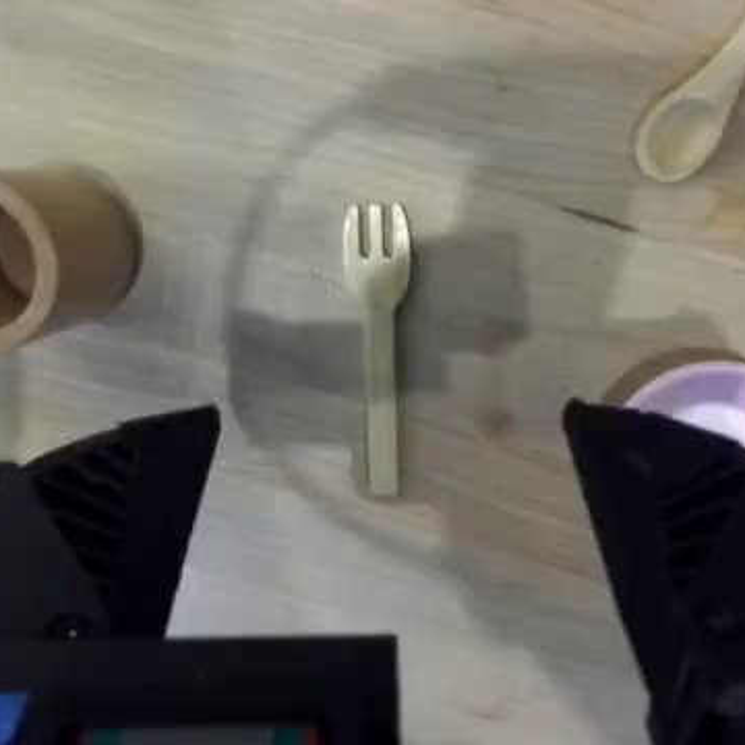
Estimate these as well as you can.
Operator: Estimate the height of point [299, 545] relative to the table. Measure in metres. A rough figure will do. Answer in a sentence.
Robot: Its height is 0.00 m.
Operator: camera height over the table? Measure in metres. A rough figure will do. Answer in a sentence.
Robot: It's 0.28 m up.
